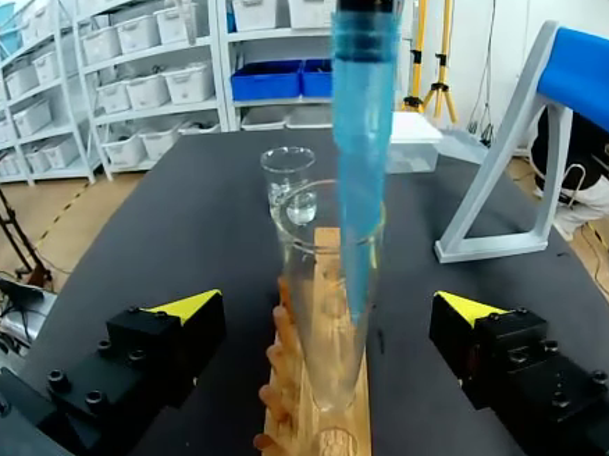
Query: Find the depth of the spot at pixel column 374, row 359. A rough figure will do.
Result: 23 centimetres.
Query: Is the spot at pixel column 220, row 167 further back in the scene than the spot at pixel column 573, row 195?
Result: No.
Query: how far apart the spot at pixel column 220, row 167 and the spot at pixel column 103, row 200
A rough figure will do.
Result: 193 centimetres.
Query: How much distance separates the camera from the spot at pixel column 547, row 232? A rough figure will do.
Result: 28 centimetres.
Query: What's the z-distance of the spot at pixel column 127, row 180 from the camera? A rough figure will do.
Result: 207 centimetres.
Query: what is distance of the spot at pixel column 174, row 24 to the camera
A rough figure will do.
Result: 136 centimetres.
